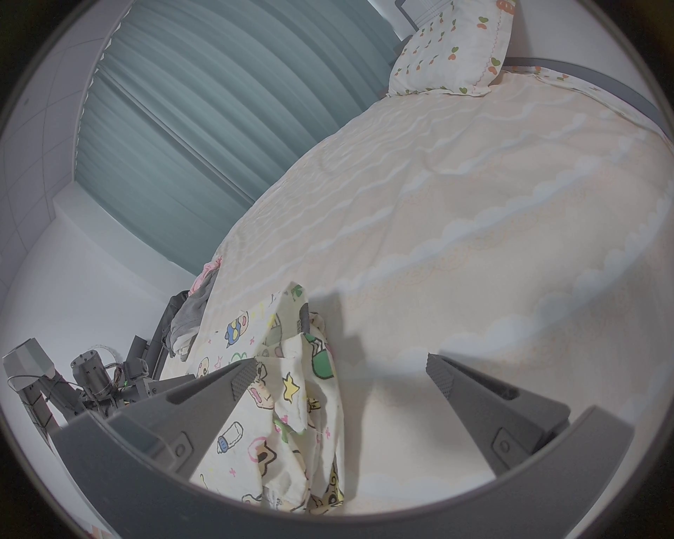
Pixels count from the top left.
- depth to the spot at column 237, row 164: 49.0 in
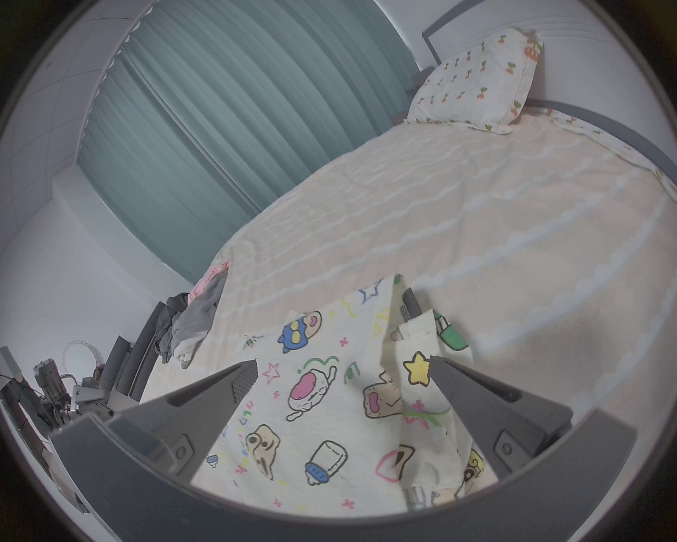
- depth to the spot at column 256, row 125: 41.6 in
